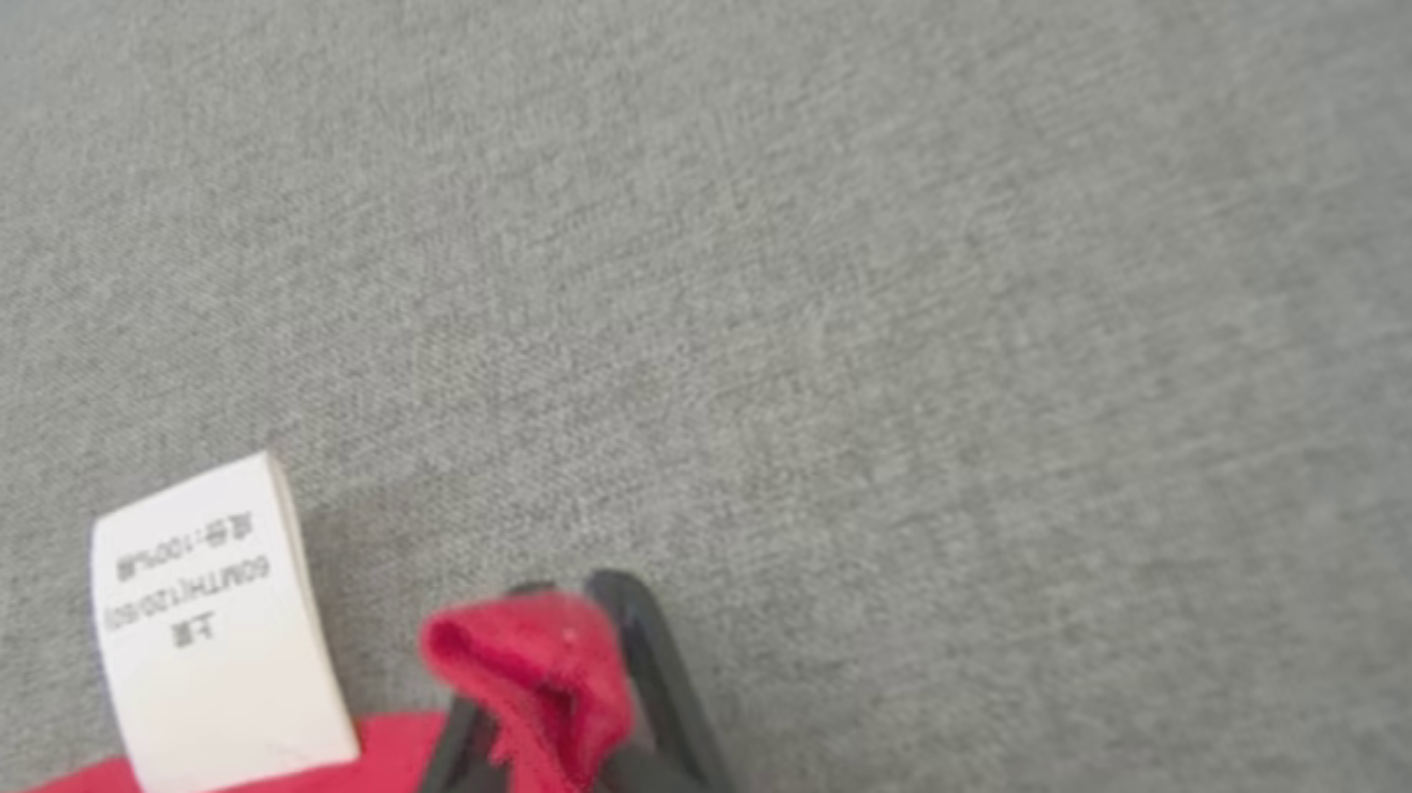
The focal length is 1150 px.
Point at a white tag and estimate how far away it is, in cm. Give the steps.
Location: (214, 627)
Edges: (171, 488), (250, 781)
Size in the image = sqrt((250 - 171)**2 + (781 - 488)**2) = 303 px
True size ~ 3.0 cm
Depth = focal length * true size / size in the image = 1150 * 3.0 / 303 = 11.4 cm
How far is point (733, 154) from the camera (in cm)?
12.9
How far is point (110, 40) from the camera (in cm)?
22.4
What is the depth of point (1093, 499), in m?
0.094
